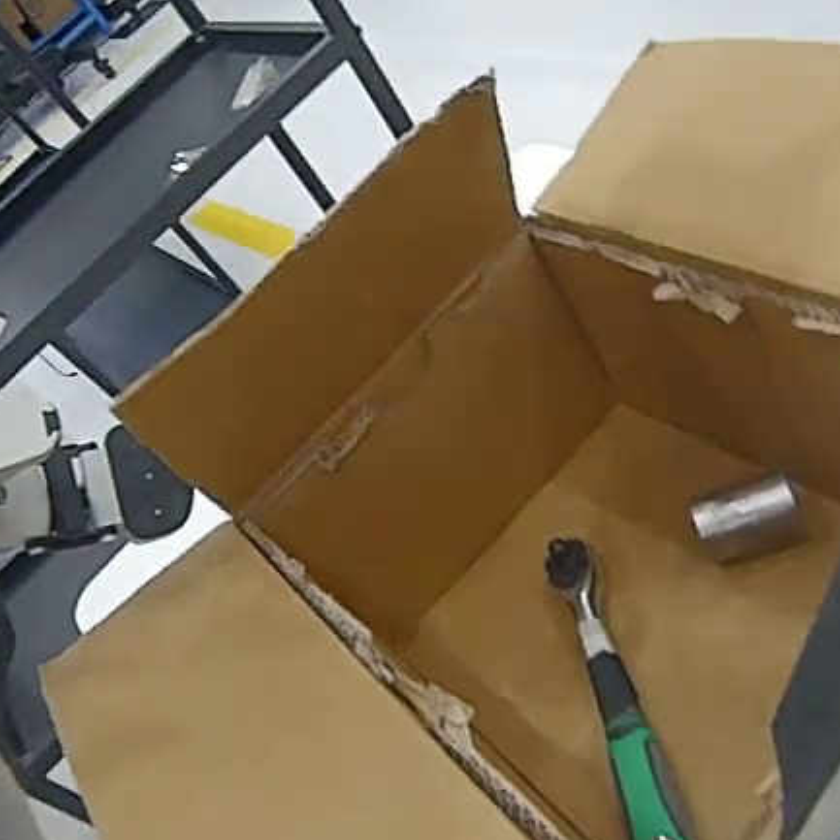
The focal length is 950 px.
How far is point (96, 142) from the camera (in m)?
1.035
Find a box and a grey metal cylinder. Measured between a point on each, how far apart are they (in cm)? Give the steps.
Box: at (338, 759), depth ≈ 33.7 cm
Grey metal cylinder: at (753, 516), depth ≈ 47.0 cm
Difference in the image plane ≈ 20.1 cm
Depth difference = 47.0 − 33.7 = 13.3 cm
Distance = √(difference in the image plane² + depth difference²) = √(20.1² + 13.3²) = 24.1 cm
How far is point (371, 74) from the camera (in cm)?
99.4
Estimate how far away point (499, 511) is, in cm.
57.7
